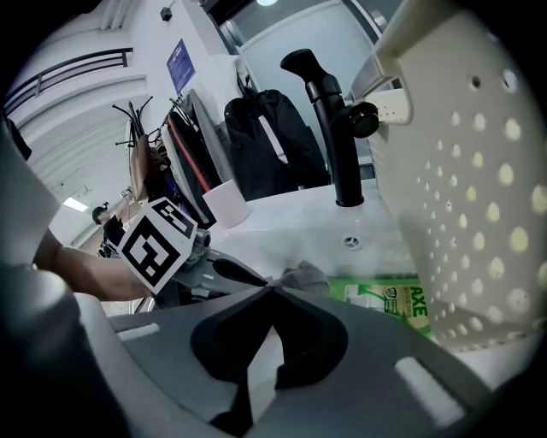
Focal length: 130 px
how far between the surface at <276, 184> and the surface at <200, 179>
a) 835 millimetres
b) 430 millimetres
b)
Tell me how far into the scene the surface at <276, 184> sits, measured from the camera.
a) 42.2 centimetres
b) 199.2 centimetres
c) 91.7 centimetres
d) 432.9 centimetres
a)
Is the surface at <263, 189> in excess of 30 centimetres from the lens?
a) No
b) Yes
b)
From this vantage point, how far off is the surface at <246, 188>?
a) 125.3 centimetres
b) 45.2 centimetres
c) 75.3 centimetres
b)
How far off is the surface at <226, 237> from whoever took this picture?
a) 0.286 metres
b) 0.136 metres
a)
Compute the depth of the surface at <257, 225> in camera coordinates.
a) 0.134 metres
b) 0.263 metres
b)
